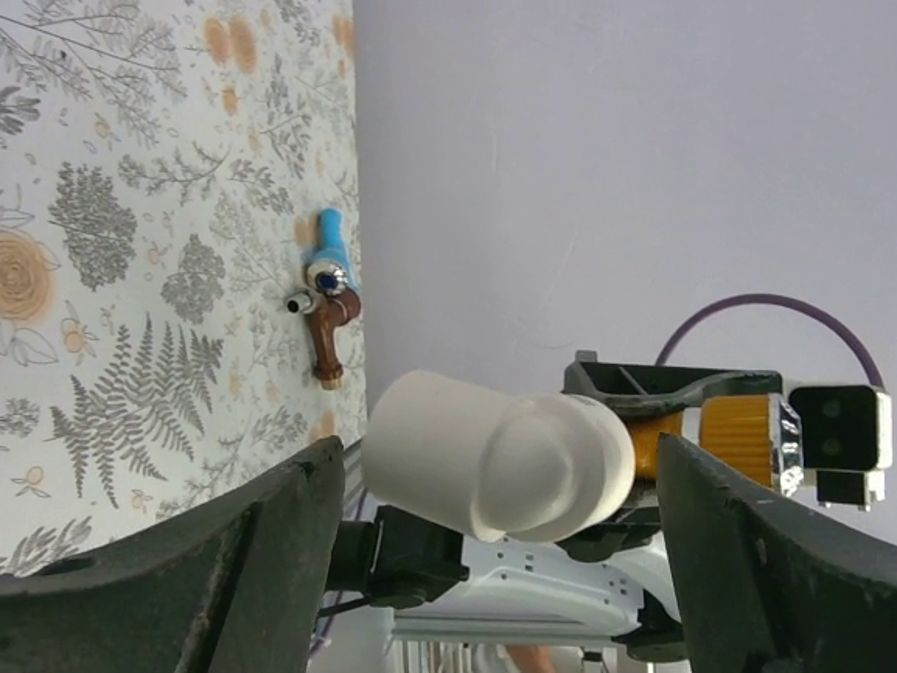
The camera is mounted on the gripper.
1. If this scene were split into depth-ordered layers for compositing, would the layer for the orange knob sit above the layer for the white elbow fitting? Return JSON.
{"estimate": "no"}
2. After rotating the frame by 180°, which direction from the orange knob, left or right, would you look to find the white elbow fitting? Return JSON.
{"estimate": "right"}
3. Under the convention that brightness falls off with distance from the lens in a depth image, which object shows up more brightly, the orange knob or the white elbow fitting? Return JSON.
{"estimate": "the white elbow fitting"}
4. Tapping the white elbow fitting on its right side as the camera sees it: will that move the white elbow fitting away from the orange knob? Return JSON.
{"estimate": "yes"}
